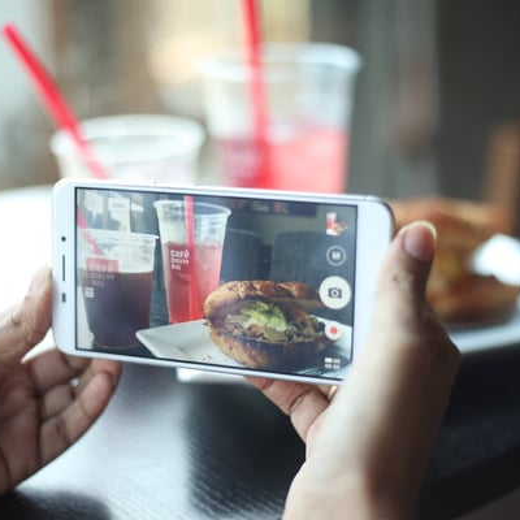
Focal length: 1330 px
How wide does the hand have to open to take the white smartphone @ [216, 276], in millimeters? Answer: 84 millimeters
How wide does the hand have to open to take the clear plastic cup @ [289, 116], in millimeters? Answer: 97 millimeters
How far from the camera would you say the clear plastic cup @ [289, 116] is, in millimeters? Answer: 874 millimeters
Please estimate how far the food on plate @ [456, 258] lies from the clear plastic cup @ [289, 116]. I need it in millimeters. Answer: 161 millimeters
